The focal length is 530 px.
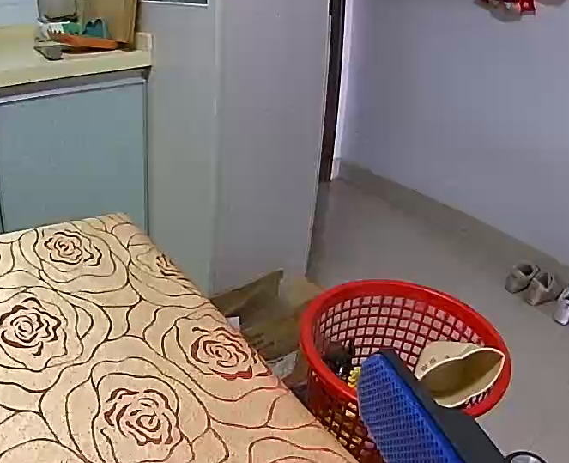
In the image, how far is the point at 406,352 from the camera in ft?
1.895

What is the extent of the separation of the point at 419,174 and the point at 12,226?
1.807 metres

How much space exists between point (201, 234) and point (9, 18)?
3.010 feet

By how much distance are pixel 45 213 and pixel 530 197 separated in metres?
1.770

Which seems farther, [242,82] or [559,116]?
[559,116]

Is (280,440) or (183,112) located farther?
(183,112)

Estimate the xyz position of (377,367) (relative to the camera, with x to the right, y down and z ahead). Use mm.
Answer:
(21, 29, 111)

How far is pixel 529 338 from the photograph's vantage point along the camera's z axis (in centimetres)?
161.7

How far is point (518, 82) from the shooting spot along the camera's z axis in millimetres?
1880

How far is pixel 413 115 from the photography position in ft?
7.581

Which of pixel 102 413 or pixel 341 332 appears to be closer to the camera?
pixel 102 413

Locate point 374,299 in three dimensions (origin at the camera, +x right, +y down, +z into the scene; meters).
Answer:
(0.098, 0.072, 0.562)

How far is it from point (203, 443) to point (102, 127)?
0.959 metres

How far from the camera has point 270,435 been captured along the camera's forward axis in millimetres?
349

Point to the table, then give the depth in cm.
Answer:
(55, 325), 41.7 cm

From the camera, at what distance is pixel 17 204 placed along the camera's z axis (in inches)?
41.89

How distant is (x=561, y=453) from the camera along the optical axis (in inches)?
46.12

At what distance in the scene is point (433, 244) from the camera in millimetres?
2152
